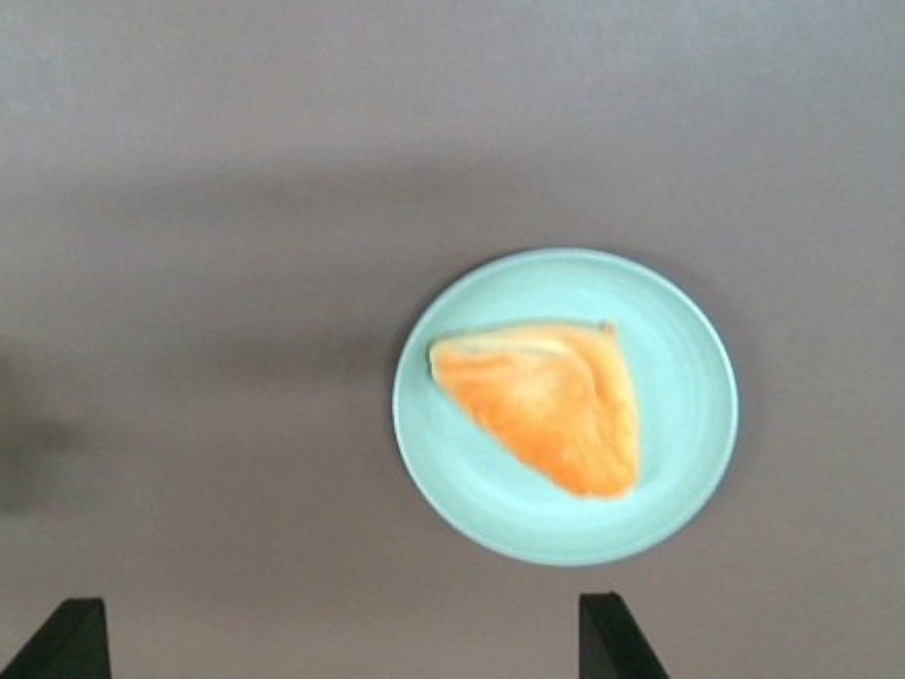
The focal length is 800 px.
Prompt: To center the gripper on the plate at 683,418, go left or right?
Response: Right

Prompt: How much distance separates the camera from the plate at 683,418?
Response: 47.6 cm

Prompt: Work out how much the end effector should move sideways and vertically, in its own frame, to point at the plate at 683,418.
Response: Right 17.6 cm, down 4.9 cm

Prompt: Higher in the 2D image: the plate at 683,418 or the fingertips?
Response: The plate at 683,418

